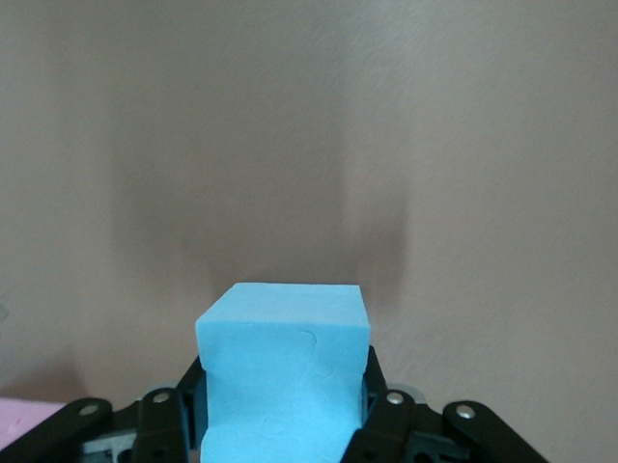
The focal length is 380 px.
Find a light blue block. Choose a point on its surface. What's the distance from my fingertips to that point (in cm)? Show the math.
Where the fingertips would meet: at (288, 377), depth ~ 16.4 cm
Light blue block: at (284, 347), depth ~ 12.5 cm
Forward = object depth - fingertip depth = 12.5 - 16.4 = -3.9 cm
Right of the fingertips ~ 0.1 cm
Down from the fingertips ~ -2.5 cm
Total distance = sqrt(forward**2 + right**2 + down**2) = sqrt((-3.9)**2 + 0.1**2 + (-2.5)**2) = 4.6 cm
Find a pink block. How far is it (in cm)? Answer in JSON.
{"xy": [20, 415], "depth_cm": 18.7}
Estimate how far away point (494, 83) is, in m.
0.175
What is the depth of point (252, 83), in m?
0.180
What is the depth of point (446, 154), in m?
0.178
